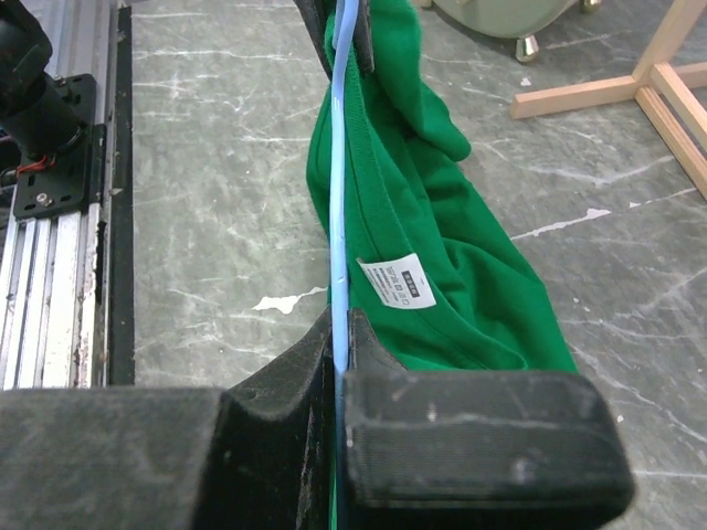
What's the distance between point (684, 372) and point (632, 326)? In cm, please. Leave out the unit.
4.6
Any idea how far point (218, 251) is from point (27, 53)? In cm, please. Leave out the unit.
23.4
depth of point (460, 182)
In cm, please. Leave out the unit.
34.8
Find the depth of point (27, 53). In cm, please. Leave out the unit.
37.3
How long would a straight line from point (460, 182) to point (518, 209) be? In cm, please. Leave out the unit.
8.4
Tell me how far into the scene point (218, 251) sits, measured from the camera. In cm, please. Leave out the unit.
39.7
